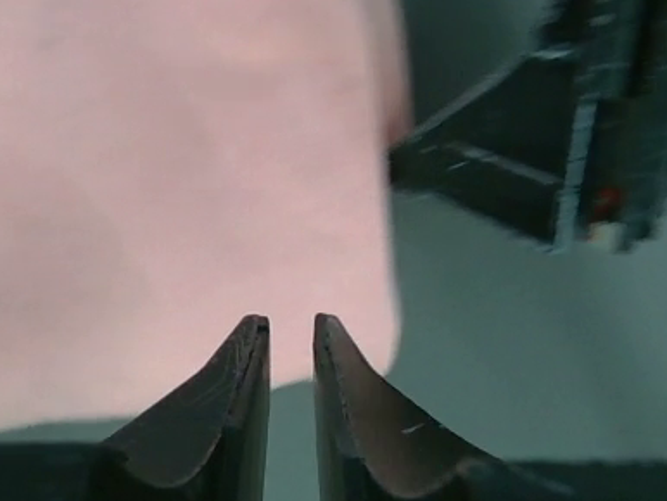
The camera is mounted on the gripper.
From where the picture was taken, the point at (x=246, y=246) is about 23.3cm away.
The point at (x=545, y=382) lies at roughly 33.2cm from the camera.
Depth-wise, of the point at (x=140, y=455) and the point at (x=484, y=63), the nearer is the point at (x=140, y=455).
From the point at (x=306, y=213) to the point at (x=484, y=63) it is 11.4cm.
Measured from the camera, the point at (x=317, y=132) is 23.9cm away.
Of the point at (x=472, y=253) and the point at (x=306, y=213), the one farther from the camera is the point at (x=472, y=253).
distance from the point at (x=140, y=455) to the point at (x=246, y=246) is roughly 16.2cm
